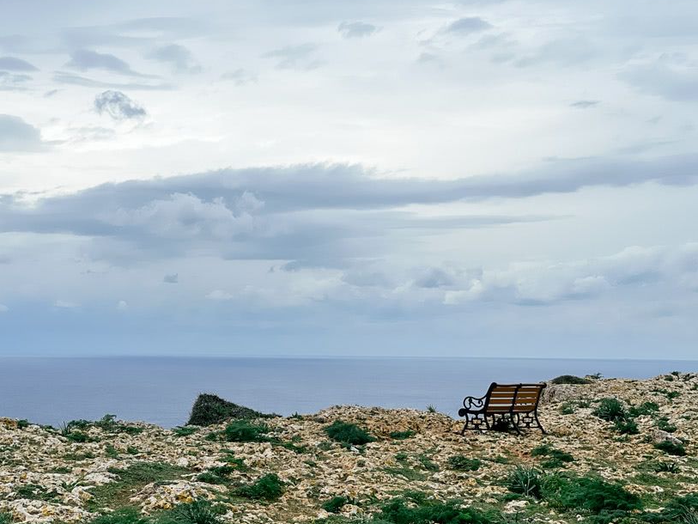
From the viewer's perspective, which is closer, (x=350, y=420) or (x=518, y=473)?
(x=518, y=473)

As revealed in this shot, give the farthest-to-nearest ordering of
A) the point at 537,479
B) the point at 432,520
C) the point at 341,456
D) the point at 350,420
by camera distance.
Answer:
the point at 350,420
the point at 341,456
the point at 537,479
the point at 432,520

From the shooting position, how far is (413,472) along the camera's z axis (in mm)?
16817

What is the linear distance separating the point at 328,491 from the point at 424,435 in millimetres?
7537

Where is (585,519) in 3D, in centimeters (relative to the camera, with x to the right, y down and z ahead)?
(379, 414, 1305)

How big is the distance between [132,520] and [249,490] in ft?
9.93

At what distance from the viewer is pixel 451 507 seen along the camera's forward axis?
42.2 feet

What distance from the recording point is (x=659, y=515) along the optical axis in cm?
1291

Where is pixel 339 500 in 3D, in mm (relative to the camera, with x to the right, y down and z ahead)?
(-159, 4021, 13533)

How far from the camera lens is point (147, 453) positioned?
17.5 meters

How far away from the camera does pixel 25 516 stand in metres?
11.7

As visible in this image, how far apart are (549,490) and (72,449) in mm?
10054

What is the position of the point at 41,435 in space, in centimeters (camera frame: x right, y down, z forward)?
(-727, 410, 1877)

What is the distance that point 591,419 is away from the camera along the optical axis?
25170 millimetres

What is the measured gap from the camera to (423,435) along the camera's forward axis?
21559mm

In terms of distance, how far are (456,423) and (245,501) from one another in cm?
1207

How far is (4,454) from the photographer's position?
15971mm

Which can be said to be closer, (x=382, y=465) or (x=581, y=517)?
(x=581, y=517)

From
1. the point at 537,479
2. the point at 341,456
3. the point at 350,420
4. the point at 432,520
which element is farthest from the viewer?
the point at 350,420

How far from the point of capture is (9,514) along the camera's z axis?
11630mm

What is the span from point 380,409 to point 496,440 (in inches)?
211

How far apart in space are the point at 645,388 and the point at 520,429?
1085 centimetres

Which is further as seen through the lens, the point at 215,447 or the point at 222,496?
the point at 215,447
